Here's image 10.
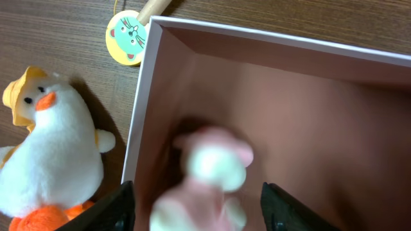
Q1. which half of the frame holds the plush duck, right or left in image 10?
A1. left

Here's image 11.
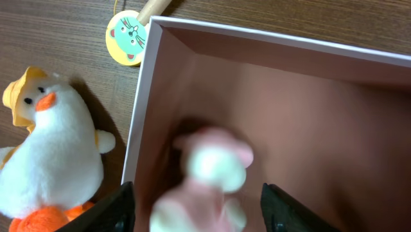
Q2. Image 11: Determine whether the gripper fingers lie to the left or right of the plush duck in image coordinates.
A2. right

